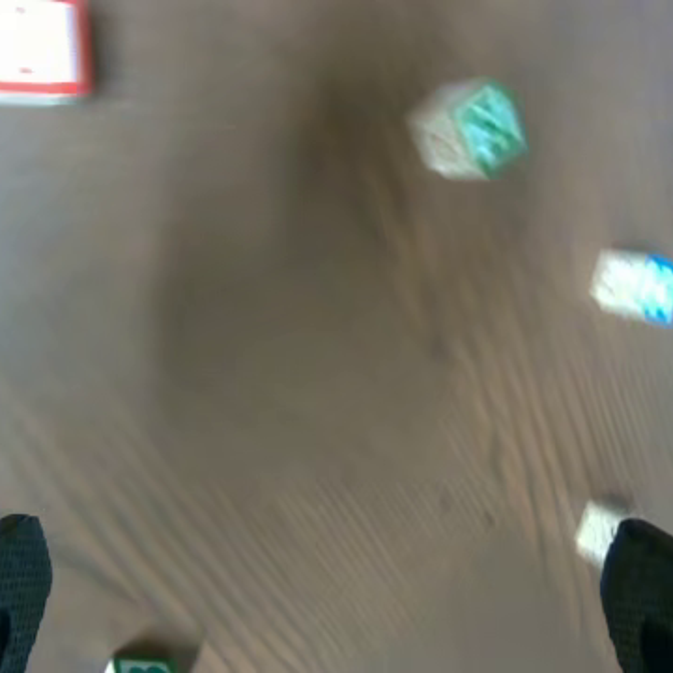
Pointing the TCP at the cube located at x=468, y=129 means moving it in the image up.
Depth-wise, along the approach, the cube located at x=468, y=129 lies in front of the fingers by 19.7 centimetres.
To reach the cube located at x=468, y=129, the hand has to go right.
